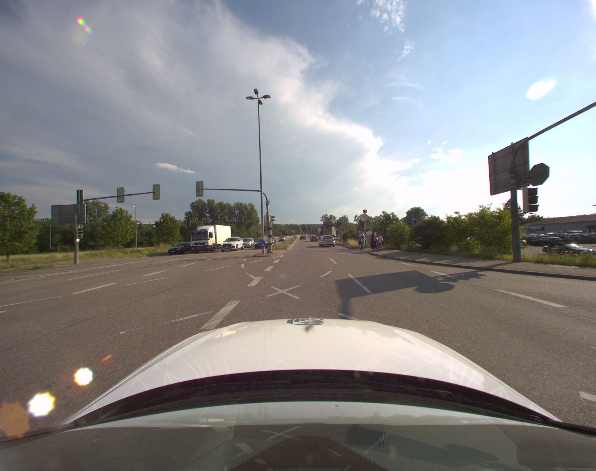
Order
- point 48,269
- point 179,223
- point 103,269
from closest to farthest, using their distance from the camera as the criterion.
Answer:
point 103,269
point 48,269
point 179,223

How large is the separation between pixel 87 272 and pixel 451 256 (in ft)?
67.7

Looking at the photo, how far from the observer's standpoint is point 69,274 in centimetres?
1206

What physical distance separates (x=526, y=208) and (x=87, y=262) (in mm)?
30859

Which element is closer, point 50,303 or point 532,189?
point 50,303

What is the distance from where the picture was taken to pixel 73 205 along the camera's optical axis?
19523 millimetres

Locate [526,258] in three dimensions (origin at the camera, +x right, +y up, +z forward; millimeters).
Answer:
(10601, -1123, 10555)

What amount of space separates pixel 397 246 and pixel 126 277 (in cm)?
2032

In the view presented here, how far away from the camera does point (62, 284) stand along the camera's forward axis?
8554 mm

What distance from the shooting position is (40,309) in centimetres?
511

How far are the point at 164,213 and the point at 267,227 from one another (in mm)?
50383

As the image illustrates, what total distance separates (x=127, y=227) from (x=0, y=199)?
16123 mm

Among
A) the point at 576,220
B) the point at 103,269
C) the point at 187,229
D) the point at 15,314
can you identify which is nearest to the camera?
the point at 15,314

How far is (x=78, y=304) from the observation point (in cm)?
532

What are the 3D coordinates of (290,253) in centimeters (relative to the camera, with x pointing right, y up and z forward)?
(-95, -161, 1863)

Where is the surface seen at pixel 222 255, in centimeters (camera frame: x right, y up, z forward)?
(-707, -187, 1976)

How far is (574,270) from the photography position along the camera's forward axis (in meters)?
8.30

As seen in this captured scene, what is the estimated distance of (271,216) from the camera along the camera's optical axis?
62.2ft

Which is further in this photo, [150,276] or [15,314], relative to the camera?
[150,276]

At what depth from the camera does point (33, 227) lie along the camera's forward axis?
1092 inches

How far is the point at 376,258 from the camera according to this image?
1391 centimetres

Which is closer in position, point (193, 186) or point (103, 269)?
point (103, 269)

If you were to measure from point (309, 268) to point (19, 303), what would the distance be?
909 cm
